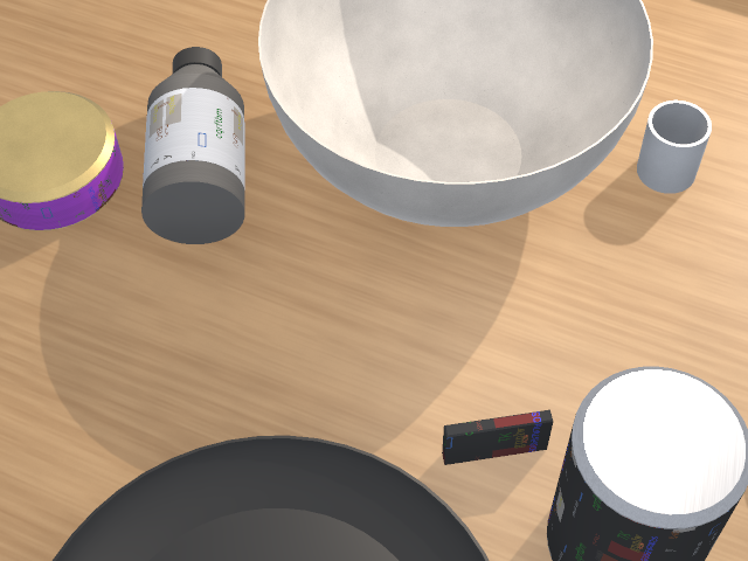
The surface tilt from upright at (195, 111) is 81 degrees.
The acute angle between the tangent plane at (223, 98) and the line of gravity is 47 degrees.
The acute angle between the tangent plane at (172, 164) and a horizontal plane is 16 degrees.
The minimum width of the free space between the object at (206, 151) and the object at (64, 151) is 18 millimeters.
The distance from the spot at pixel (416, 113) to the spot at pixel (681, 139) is 160 millimeters.
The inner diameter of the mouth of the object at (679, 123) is 31 millimeters.
